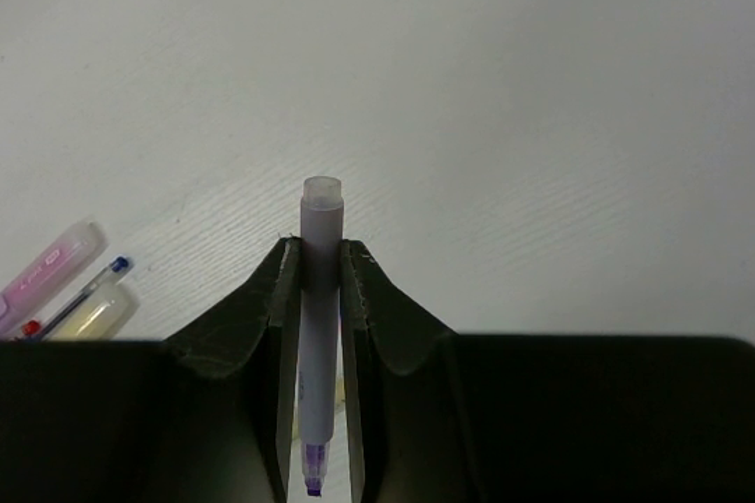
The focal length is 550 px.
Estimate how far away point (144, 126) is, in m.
0.370
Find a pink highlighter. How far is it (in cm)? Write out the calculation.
Pixel: (77, 248)
Edge pixels: (18, 276), (42, 304)
Size in pixels = sqrt((42 - 18)^2 + (304 - 276)^2) = 37 px
True size: about 2.4 cm
Depth = focal length * true size / size in pixels = 550 * 2.4 / 37 = 35.7 cm
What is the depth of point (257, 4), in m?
0.359
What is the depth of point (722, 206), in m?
0.255
